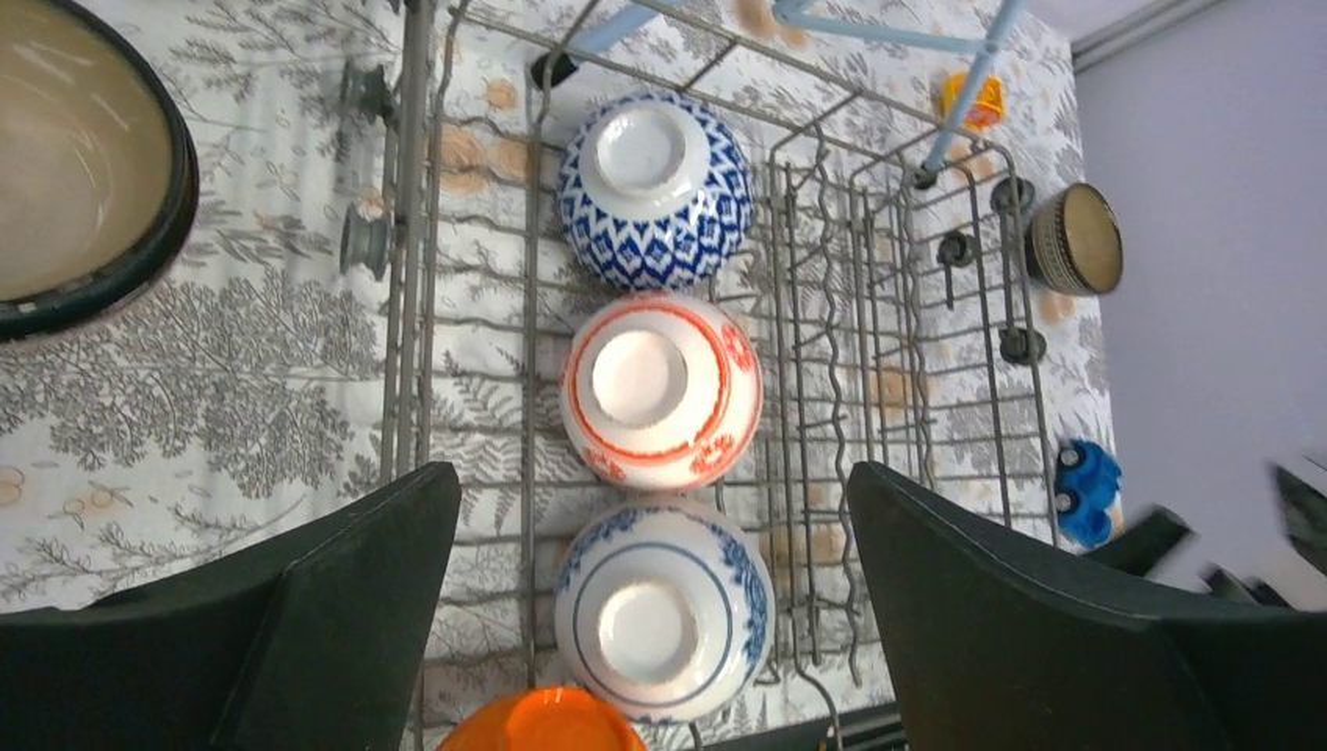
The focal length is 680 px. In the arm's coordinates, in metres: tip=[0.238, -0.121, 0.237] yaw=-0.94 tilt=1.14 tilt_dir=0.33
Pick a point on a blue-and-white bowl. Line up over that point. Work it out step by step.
Blue-and-white bowl: pixel (656, 171)
Spot straight below the gripper: (416, 486)
Offset right in the picture ≈ 0.087 m
Offset up in the picture ≈ 0.157 m
Picture right, in the arm's axes = (cos(yaw), sin(yaw)) = (cos(-0.94), sin(-0.94)) = (0.590, -0.808)
Picture up, in the arm's axes = (-sin(yaw), cos(yaw)) = (0.808, 0.590)
Move = offset right × picture right + offset up × picture up = 0.087 × (0.590, -0.808) + 0.157 × (0.808, 0.590) = (0.178, 0.022) m
Target = tip + move = (0.238, -0.121) + (0.178, 0.022) = (0.416, -0.099) m
Distance to move = √(0.178² + 0.022²) = 0.179 m
Lined up before moving (within 0.02 m)? 0.179 ≥ 0.02, so no
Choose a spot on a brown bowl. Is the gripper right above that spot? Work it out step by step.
Brown bowl: pixel (99, 160)
Spot straight below the gripper: (416, 486)
Offset right in the picture ≈ -0.130 m
Offset up in the picture ≈ 0.110 m
Picture right, in the arm's axes = (cos(yaw), sin(yaw)) = (cos(-0.94), sin(-0.94)) = (0.590, -0.808)
Picture up, in the arm's axes = (-sin(yaw), cos(yaw)) = (0.808, 0.590)
Move = offset right × picture right + offset up × picture up = -0.130 × (0.590, -0.808) + 0.110 × (0.808, 0.590) = (0.012, 0.170) m
Target = tip + move = (0.238, -0.121) + (0.012, 0.170) = (0.250, 0.049) m
Distance to move = √(0.012² + 0.170²) = 0.170 m
Lined up (within 0.02 m)? 0.170 ≥ 0.02, so no
